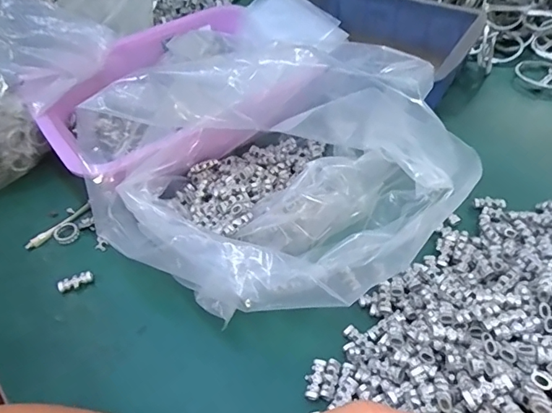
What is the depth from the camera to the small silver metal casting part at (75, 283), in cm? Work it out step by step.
Edge pixels: (57, 288), (93, 275)
Real size parallel to the image plane ≈ 3.6 cm
Size in pixels = sqrt((93 - 57)^2 + (288 - 275)^2) = 38 px
Focal length ≈ 450 px
Distance from the camera = focal length * real size / size in pixels = 450 * 3.6 / 38 = 42.6 cm
